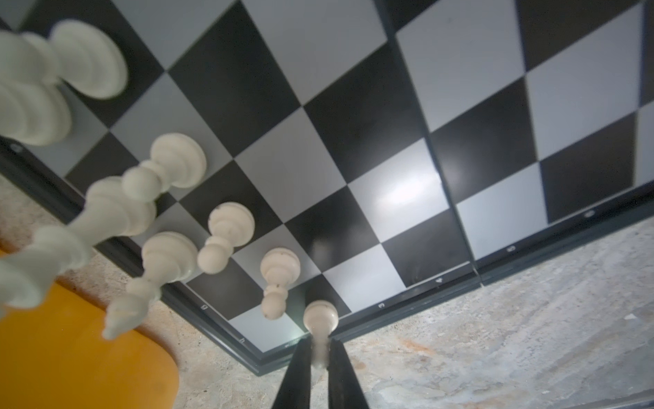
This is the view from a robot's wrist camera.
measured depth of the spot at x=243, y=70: 7 cm.
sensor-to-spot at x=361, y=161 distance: 8 cm.
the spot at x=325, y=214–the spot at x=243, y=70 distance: 5 cm.
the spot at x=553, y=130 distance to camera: 8 cm.
